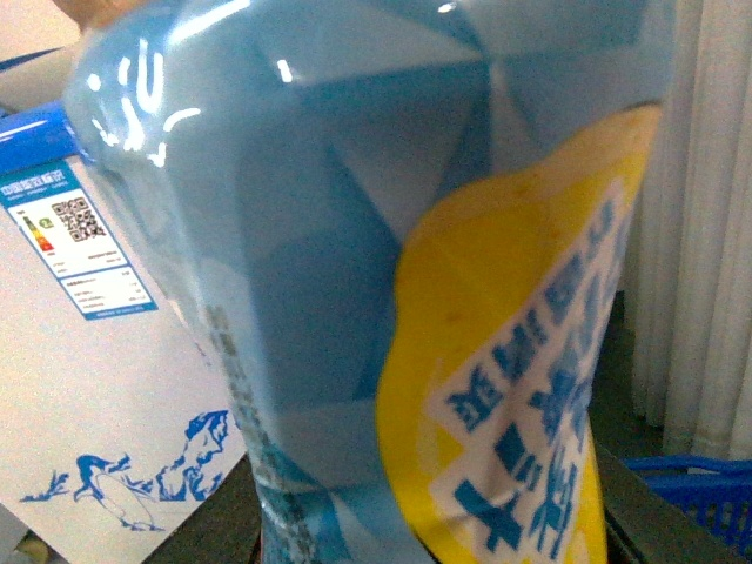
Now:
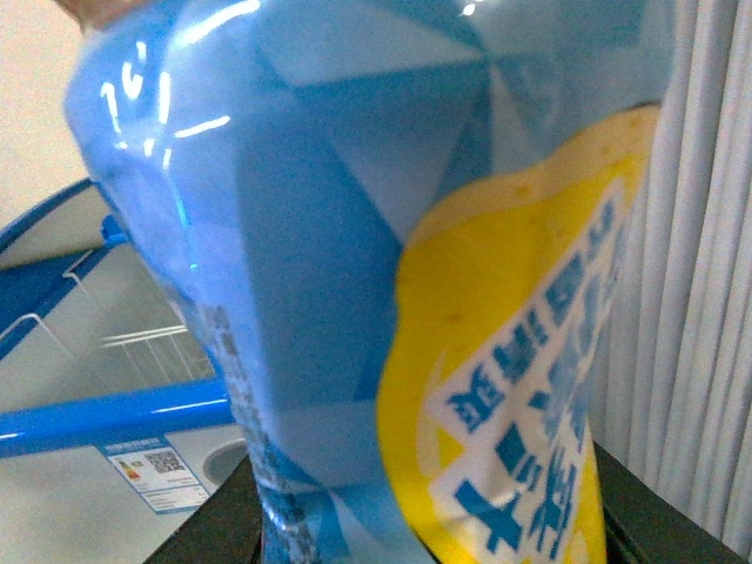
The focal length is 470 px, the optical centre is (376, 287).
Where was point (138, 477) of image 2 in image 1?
hidden
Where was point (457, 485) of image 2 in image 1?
moved
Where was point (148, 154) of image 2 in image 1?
moved
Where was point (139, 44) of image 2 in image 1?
moved
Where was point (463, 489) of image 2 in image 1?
moved
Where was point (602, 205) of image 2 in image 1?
moved
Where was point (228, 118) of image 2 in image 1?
moved
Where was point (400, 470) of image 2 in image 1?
moved
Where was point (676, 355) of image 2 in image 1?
out of view
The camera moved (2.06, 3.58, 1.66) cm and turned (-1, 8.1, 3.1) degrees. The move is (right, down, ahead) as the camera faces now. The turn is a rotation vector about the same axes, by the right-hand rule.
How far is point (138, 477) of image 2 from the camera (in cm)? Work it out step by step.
Same point in image 1: hidden, so can't triangulate
Estimated depth ≈ 43.0 cm
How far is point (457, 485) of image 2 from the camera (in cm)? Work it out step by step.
Same point in image 1: it moved, so can't triangulate
Estimated depth ≈ 6.4 cm
